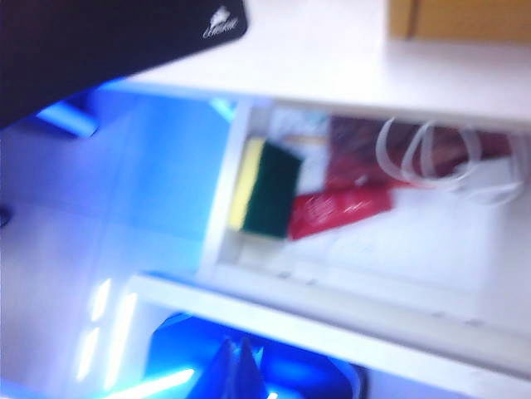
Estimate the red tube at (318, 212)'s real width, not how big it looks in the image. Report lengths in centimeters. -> Roughly 3.8 centimeters.
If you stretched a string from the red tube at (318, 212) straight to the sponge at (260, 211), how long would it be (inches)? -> roughly 2.7 inches
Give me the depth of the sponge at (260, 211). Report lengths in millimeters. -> Looks like 405 millimeters.
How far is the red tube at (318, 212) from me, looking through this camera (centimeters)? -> Maybe 42.6 centimeters.
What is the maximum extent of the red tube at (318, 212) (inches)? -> 4.4 inches end to end.
